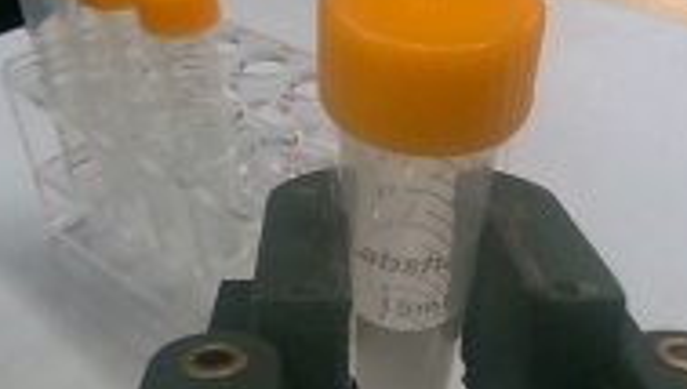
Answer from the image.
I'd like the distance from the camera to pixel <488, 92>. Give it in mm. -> I'd estimate 64 millimetres.
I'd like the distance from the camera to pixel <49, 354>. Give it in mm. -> I'd estimate 263 millimetres.
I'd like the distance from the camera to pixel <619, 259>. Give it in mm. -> I'd estimate 296 millimetres.
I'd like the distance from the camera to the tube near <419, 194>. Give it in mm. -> I'd estimate 72 millimetres.
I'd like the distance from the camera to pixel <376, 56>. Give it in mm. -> I'd estimate 62 millimetres.
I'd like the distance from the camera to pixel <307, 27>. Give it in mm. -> I'd estimate 462 millimetres.
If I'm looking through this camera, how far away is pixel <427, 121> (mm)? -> 65 millimetres, roughly.
